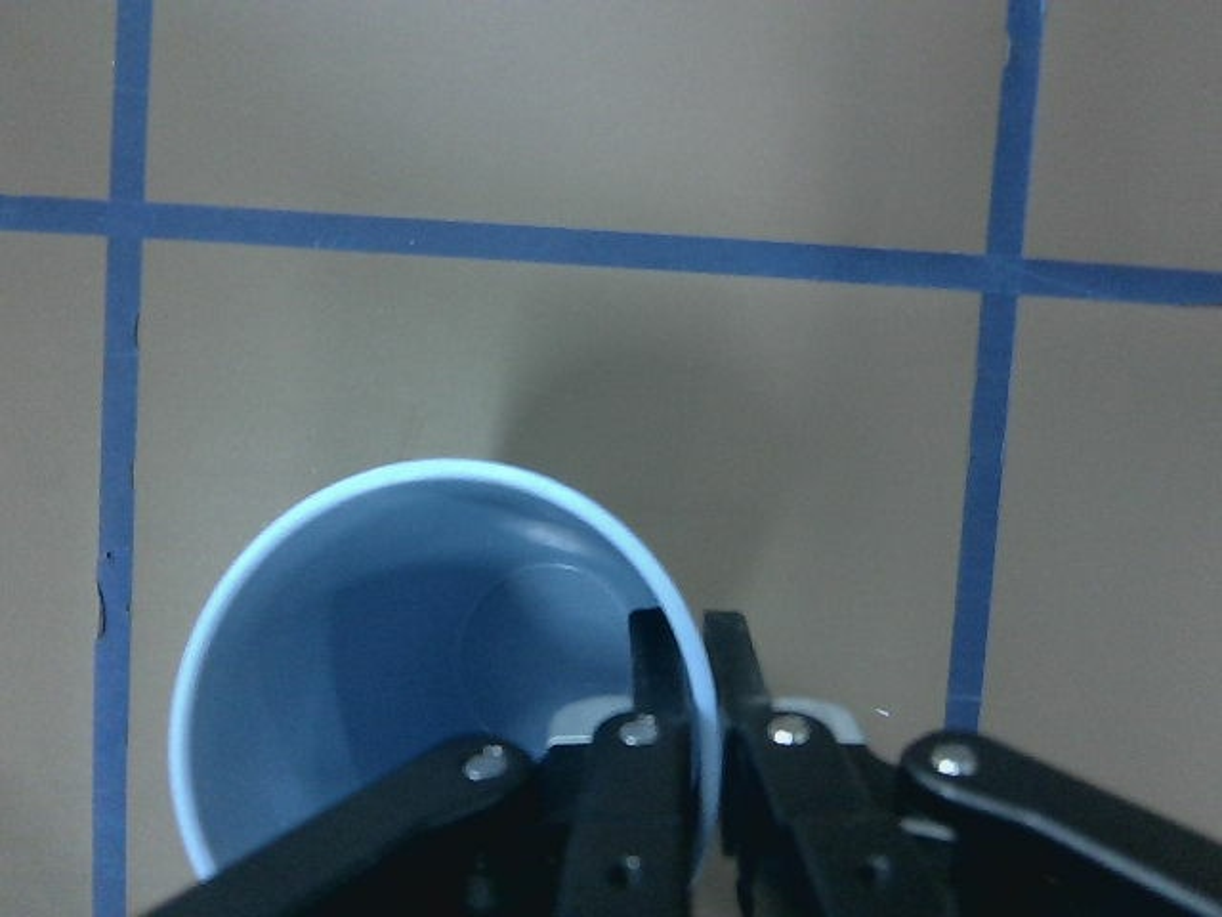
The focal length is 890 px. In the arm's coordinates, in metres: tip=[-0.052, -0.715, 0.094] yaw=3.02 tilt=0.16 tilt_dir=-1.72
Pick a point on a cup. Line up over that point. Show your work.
Cup: pixel (434, 600)
Spot straight below the gripper: (691, 672)
Offset right in the picture ~ -0.058 m
Offset up in the picture ~ 0.003 m
Picture right, in the arm's axes = (cos(yaw), sin(yaw)) = (cos(3.02), sin(3.02)) = (-0.993, 0.121)
Picture up, in the arm's axes = (-sin(yaw), cos(yaw)) = (-0.121, -0.993)
Move = offset right * picture right + offset up * picture up = -0.058 * (-0.993, 0.121) + 0.003 * (-0.121, -0.993) = (0.057, -0.010) m
Goal = tip + move = (-0.052, -0.715) + (0.057, -0.010) = (0.005, -0.725) m
Distance to move = sqrt(0.057**2 + (-0.010)**2) = 0.058 m
Lined up already (within 0.02 m)? 0.058 >= 0.02, so no
